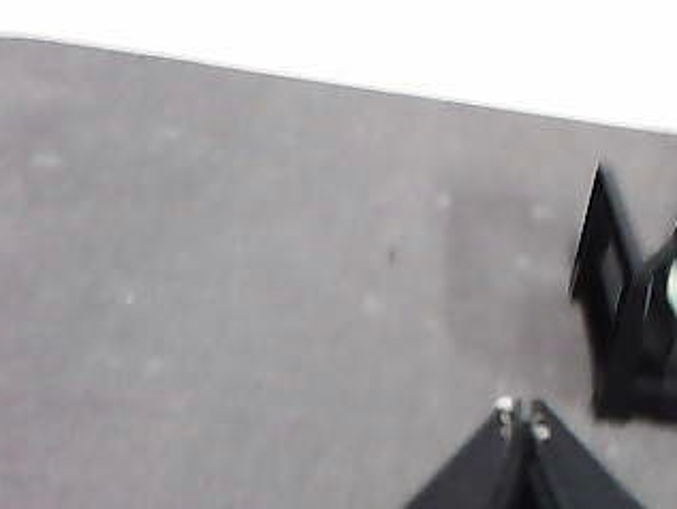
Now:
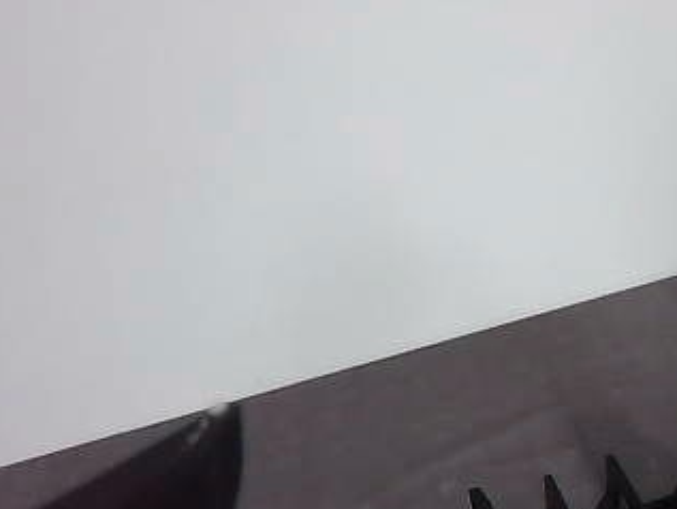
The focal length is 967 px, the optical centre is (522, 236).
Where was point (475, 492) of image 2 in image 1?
[603, 174]
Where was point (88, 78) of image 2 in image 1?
out of view
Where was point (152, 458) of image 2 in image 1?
on the gripper
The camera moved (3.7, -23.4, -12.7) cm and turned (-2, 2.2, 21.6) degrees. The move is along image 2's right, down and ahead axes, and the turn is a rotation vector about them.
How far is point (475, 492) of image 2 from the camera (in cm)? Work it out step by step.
In image 1: (603, 174)
Lens distortion: small
With the camera's turn undone = (603, 174) rotated by (2, -2.2, -21.6) degrees = (532, 122)
Parallax in y = 122 - 492 = -370 px
Pixels from centre = 122 - 236 = -114 px
Depth = (focal length * move down - pixels from centre * move ahead) / parallax = (967 * (-23.4) - (-114) * (-12.7)) / (-370) = (-22627.8 - 1447.8) / (-370) = -24075.6 / (-370) = 65.1 cm
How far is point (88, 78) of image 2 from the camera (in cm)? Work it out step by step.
In image 1: out of view, so can't triangulate
Estimated depth ~ 76.2 cm
